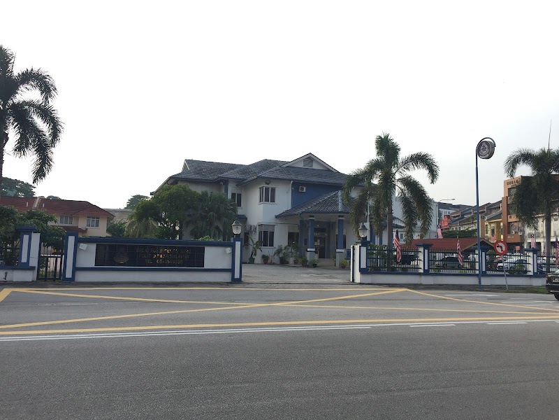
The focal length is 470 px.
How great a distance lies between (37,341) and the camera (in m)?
7.18

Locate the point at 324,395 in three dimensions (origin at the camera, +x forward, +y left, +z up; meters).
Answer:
(5.18, -0.49, -2.03)

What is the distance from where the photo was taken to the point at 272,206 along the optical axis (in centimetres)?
3881

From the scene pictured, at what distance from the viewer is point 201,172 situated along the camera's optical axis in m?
43.8

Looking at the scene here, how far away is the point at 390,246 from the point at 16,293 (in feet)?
58.9

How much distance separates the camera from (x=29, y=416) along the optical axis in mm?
4316

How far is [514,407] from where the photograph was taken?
509cm

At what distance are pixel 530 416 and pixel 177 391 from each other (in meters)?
3.69

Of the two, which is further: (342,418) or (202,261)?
(202,261)

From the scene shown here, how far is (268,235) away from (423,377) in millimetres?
33256

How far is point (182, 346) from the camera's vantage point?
283 inches

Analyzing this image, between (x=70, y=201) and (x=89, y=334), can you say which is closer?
(x=89, y=334)

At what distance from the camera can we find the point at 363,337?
8391mm

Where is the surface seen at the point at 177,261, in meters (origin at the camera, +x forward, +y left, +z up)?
(19.56, 4.21, -2.13)

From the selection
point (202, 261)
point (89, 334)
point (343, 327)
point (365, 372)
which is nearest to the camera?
point (365, 372)

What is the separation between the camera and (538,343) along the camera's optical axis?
27.6ft

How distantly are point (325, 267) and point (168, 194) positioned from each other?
13.3 m

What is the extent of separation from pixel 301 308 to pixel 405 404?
7.31 m

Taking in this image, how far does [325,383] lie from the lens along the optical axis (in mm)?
5578

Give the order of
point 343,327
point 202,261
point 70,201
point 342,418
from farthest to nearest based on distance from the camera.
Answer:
point 70,201 → point 202,261 → point 343,327 → point 342,418

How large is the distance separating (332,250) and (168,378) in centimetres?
3449

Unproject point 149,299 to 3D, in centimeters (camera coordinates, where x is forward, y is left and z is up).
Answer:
(1320, 362, -251)
